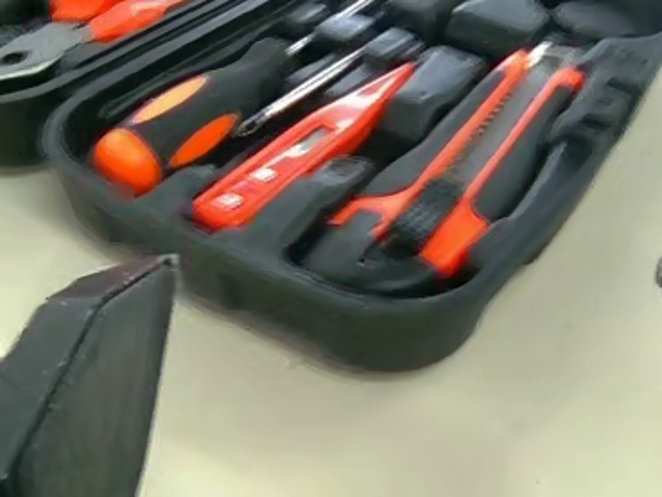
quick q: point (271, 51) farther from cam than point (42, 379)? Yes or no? Yes
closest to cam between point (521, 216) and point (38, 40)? Point (521, 216)
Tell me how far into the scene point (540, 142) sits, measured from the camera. 0.215 m
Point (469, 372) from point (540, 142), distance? 0.085 m
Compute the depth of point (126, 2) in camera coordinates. 0.260 m
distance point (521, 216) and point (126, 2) 0.167 m
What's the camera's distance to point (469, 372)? 0.168 m
